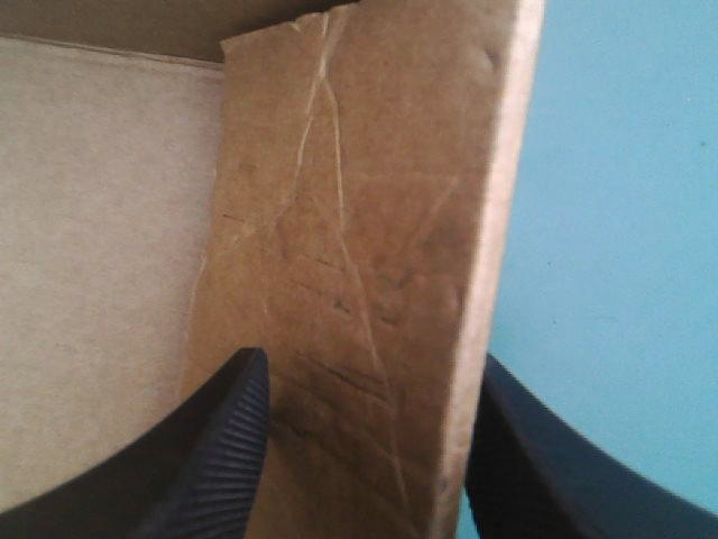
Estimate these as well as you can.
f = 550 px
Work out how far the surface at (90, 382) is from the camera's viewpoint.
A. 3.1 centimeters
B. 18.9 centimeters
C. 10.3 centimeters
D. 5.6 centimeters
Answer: B
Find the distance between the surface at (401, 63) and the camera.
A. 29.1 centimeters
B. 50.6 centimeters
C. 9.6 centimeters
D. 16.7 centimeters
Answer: C
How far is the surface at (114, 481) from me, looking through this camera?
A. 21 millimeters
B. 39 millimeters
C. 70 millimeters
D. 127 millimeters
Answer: C
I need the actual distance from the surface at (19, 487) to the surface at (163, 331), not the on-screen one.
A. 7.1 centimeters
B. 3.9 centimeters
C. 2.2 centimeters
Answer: A
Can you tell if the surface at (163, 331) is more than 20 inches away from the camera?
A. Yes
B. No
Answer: B
